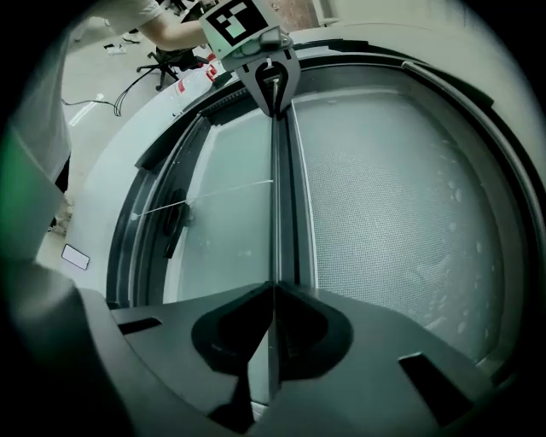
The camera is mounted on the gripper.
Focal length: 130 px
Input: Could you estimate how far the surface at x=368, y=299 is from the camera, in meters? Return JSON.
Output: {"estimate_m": 0.123}
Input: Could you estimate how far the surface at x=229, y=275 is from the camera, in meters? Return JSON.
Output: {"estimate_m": 0.198}
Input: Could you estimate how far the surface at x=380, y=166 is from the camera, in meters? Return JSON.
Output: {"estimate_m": 0.174}
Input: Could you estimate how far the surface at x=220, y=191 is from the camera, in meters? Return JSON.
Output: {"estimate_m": 0.278}
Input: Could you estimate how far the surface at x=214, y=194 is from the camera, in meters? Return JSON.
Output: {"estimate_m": 0.283}
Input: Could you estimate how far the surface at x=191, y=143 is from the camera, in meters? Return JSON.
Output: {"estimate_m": 0.331}
